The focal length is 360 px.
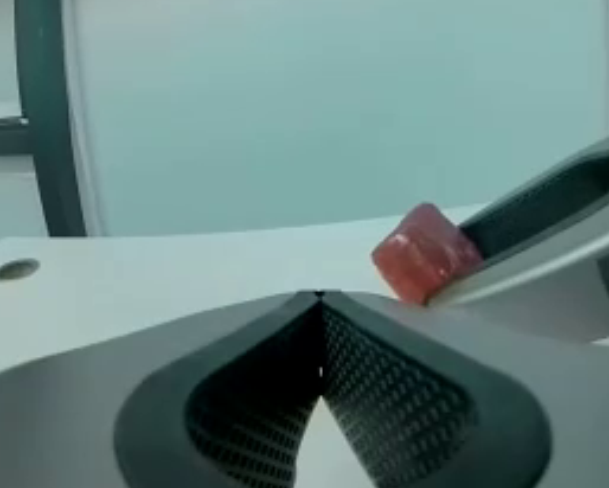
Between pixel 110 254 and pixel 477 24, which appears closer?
pixel 110 254

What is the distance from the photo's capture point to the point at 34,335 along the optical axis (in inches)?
13.15

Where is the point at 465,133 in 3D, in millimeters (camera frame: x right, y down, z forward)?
(418, -266, 840)

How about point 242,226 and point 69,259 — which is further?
point 242,226

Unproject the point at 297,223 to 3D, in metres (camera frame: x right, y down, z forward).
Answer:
(-0.019, -0.052, 0.966)

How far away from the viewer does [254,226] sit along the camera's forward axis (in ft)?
3.201

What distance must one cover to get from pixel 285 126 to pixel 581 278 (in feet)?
2.732

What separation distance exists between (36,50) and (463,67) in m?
1.098

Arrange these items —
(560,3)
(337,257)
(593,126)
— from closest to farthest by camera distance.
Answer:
(337,257), (560,3), (593,126)

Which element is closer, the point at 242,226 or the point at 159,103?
the point at 159,103

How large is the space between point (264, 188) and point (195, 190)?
0.187 meters

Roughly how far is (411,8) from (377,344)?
873 millimetres

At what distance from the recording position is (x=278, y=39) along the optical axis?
75.3 cm

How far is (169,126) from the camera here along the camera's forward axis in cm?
86.4

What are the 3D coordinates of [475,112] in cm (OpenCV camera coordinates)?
(44.1, -31.6, 81.4)

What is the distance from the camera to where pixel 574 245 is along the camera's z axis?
0.273 feet

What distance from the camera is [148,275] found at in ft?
1.473

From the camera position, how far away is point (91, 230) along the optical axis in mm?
994

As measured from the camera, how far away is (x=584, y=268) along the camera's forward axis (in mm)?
80

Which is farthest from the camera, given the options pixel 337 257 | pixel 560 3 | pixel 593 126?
pixel 593 126

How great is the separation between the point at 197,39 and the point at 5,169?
740mm

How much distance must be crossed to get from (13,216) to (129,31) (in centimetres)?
71.1

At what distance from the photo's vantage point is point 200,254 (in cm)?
49.6
